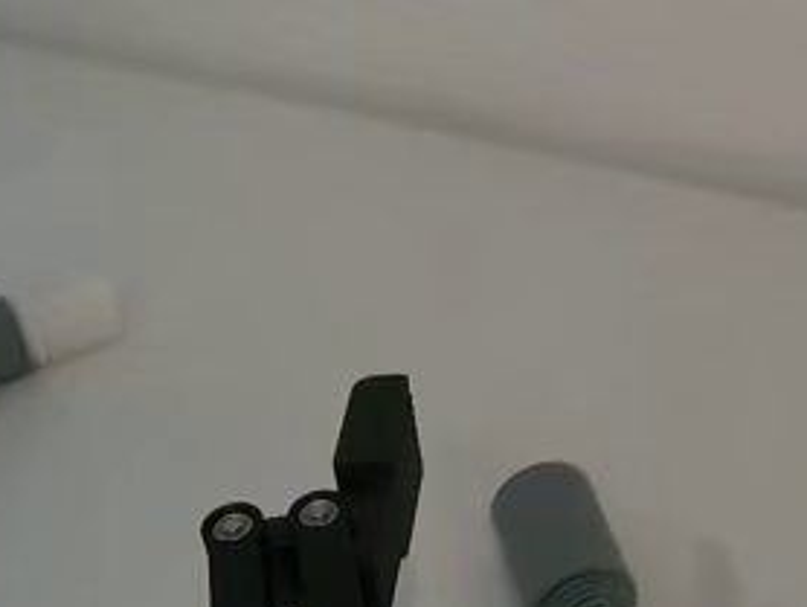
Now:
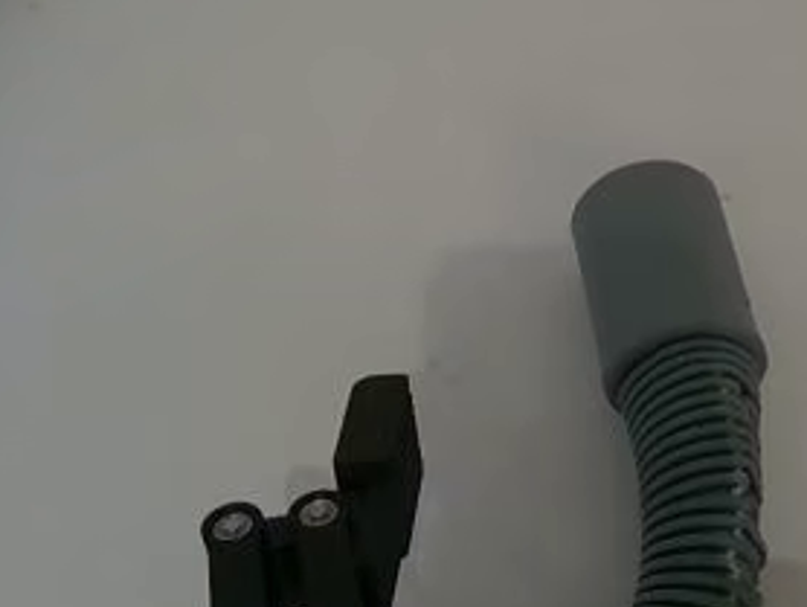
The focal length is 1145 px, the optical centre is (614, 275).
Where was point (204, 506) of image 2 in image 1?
out of view
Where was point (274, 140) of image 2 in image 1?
[260, 489]
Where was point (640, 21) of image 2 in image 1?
[518, 375]
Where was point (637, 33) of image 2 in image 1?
[517, 383]
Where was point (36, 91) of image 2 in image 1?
[73, 472]
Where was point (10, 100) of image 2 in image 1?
[53, 480]
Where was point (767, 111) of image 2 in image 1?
[616, 428]
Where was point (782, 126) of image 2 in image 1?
[627, 438]
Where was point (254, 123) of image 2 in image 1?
[243, 478]
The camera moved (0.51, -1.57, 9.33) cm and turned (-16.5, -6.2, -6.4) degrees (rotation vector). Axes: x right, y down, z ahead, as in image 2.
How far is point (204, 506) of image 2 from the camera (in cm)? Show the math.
Match in image 1: out of view, so can't triangulate
Depth by eye ≈ 18.5 cm
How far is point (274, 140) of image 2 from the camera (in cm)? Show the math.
Match in image 1: (260, 489)
Lens distortion: small
Without the rotation = (260, 489) rotated by (16.5, 6.2, 6.4) degrees = (392, 123)
Disparity in x = 392 - 274 = 118 px
Pixels from centre = 392 - 614 = -222 px
Depth = (focal length × move right - pixels from centre × move ahead) / disparity = (1145 × 0.51 - (-222) × 9.33) / 118 = (583.95 - (-2071.26)) / 118 = 2655.21 / 118 = 22.5 cm
